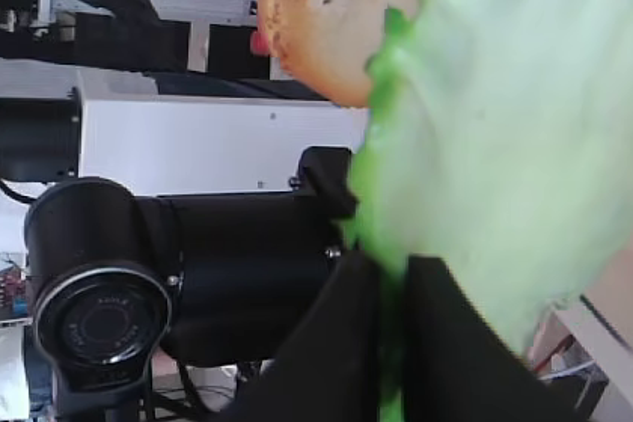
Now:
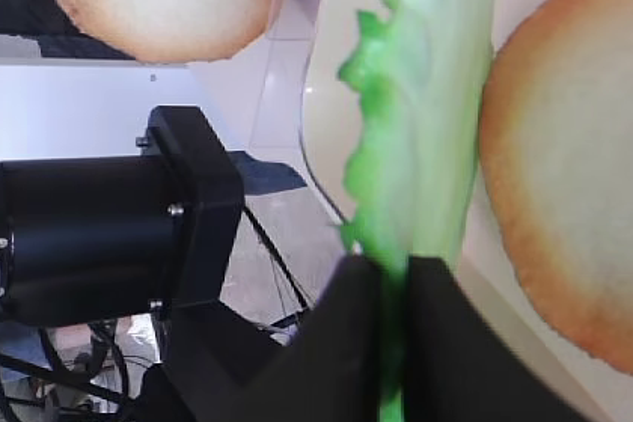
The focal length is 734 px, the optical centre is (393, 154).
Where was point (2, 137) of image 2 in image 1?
[132, 171]
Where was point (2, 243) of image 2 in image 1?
[173, 281]
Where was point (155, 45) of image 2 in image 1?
[352, 89]
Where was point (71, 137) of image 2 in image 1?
[194, 172]
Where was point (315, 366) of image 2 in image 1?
on the gripper
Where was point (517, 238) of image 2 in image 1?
out of view
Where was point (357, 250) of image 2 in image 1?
moved
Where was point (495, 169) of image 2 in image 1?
out of view
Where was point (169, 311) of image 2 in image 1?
hidden
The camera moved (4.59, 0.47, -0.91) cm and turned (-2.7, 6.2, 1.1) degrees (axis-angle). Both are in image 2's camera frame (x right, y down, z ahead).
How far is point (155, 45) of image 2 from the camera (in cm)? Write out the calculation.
Match in image 1: (352, 89)
Lens distortion: small
Without the rotation = (352, 89) rotated by (2.7, -6.2, -1.1) degrees = (269, 55)
Disparity in x = 269 − 155 = 114 px
Pixels from centre = 269 − 393 = -124 px
Depth = (focal length × move right − pixels from centre × move ahead) ÷ disparity = (734 × 4.59 − (-124) × (-0.91)) ÷ 114 = (3369.06 − 112.84) ÷ 114 = 3256.22 ÷ 114 = 28.6 cm
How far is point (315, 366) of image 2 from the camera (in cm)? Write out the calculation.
Match in image 1: it moves with the camera, so can't triangulate
Depth by eye ≈ 8.3 cm
